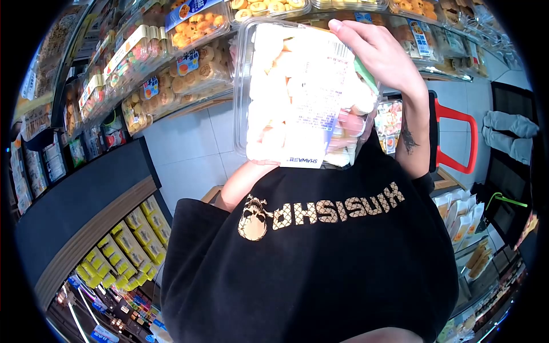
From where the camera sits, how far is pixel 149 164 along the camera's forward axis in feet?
5.126

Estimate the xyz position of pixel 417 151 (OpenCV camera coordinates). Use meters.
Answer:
(0.219, -0.036, 0.205)

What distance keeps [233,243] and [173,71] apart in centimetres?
66.4

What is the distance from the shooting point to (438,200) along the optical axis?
633 millimetres

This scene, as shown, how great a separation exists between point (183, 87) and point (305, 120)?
56.8 cm

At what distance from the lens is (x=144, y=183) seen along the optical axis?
1.494 metres

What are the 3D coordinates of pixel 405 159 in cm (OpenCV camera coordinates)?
(21.5, -2.5, 23.5)

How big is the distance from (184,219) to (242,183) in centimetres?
12.3

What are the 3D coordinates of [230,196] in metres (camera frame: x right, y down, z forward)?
(-0.087, 0.043, 0.324)

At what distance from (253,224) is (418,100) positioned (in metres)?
0.255

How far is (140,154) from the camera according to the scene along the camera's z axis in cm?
143.2

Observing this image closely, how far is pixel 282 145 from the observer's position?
235 mm

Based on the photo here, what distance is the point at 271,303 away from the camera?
0.136 m

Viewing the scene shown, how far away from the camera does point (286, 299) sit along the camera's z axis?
0.139m

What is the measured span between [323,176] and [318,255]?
13.0 cm

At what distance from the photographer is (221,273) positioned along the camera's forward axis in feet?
0.548

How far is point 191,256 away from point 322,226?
7.10 inches

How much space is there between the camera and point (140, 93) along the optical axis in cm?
57.1
